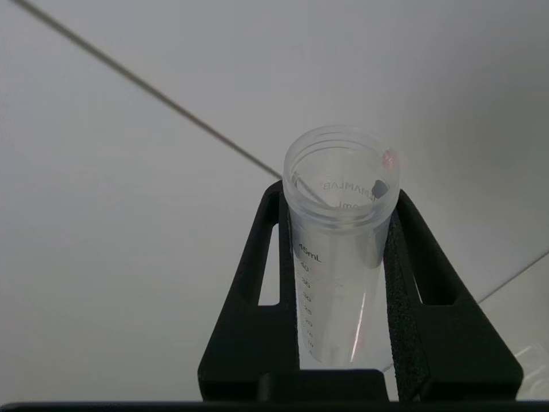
Let me know whether the point at (516, 222) is farther from the camera than 0.2 m. Answer: yes
Can you tell if the point at (265, 18) is more than 0.4 m away from the camera? Answer: no
Please tell me the depth of the point at (158, 187) as seen from the camera. A rough figure will do. Tell me briefly. Answer: 0.29 m, roughly.
